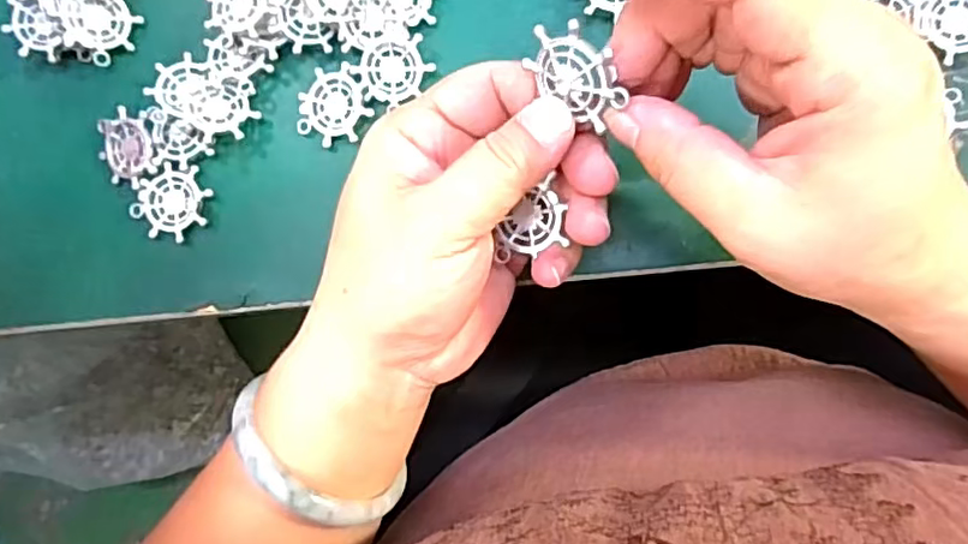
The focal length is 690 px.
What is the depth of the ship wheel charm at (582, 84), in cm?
19.8
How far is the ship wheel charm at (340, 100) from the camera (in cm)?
29.0
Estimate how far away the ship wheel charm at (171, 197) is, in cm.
29.5
